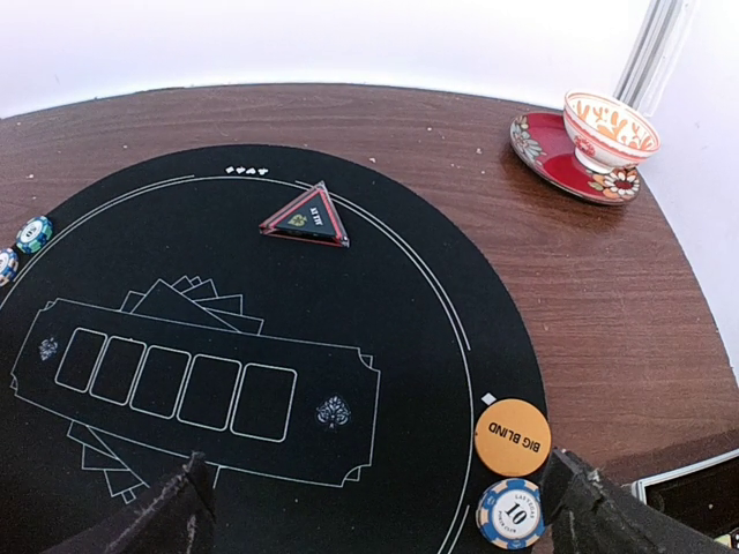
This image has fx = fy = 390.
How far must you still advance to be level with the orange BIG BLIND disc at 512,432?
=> 9.2 centimetres
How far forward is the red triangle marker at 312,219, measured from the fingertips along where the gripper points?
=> 22.6 centimetres
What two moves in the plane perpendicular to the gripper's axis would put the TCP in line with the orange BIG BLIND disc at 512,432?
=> 7.9 centimetres to the right, 8.3 centimetres down
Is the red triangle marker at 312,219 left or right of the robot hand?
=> left
